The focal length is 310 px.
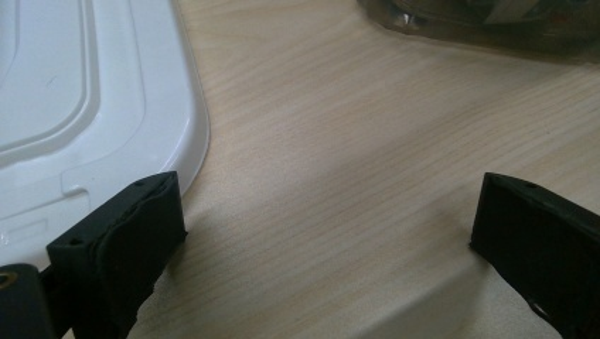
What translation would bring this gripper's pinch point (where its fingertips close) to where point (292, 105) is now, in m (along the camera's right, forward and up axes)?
(-0.013, 0.008, 0.032)

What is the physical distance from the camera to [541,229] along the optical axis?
0.209 ft

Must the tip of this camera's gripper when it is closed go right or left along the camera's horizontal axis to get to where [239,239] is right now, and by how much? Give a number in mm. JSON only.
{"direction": "left", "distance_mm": 29}

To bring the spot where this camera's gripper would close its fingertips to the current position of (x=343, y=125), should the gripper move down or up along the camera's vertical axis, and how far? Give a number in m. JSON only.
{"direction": "up", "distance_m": 0.023}

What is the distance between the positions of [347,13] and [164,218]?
12.4cm

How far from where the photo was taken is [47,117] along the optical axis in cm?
11.0

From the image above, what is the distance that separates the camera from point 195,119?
106mm

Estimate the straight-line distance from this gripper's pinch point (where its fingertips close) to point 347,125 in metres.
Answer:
0.03

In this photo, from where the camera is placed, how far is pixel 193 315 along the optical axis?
8.7 centimetres

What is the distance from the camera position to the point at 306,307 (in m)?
0.09

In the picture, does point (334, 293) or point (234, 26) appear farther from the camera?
point (234, 26)

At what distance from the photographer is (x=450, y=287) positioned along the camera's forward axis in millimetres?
90

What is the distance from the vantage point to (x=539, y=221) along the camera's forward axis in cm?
6.4

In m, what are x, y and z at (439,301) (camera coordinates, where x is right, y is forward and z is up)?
(0.041, 0.089, -0.039)

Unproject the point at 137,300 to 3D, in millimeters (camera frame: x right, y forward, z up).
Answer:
(-35, 66, -28)

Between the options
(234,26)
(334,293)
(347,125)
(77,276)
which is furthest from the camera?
(234,26)

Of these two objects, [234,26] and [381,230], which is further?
[234,26]

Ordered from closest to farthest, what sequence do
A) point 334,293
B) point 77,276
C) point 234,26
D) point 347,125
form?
point 77,276
point 334,293
point 347,125
point 234,26

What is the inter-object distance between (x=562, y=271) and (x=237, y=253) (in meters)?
0.08

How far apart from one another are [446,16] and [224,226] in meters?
0.13

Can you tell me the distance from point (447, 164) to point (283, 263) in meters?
0.07

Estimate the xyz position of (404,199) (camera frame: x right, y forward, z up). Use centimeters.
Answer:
(3.5, 10.3, -1.0)

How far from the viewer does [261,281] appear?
91mm

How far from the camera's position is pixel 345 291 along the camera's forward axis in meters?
0.09

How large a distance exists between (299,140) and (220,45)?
0.198 ft

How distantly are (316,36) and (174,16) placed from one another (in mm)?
61
